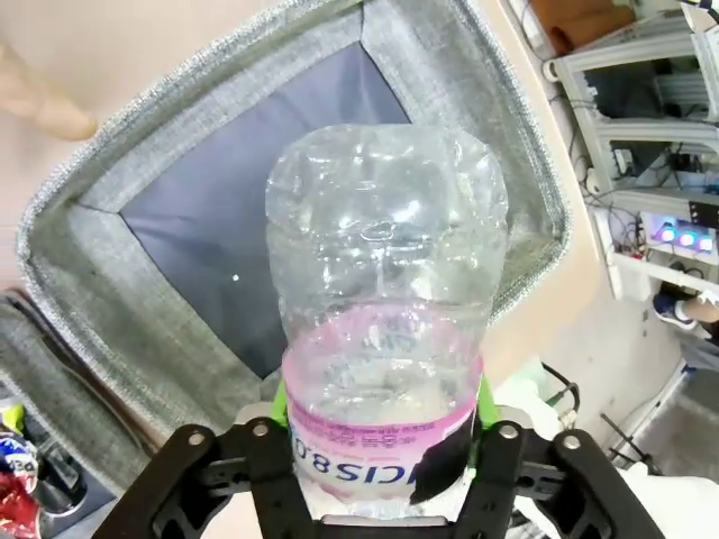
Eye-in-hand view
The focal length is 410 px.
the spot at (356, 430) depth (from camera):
8.5 cm.
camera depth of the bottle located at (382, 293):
8.6 cm.
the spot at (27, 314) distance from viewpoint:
21.4 cm.
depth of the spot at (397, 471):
8.9 cm.
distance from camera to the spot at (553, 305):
39.0 cm.
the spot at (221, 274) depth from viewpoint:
26.6 cm.
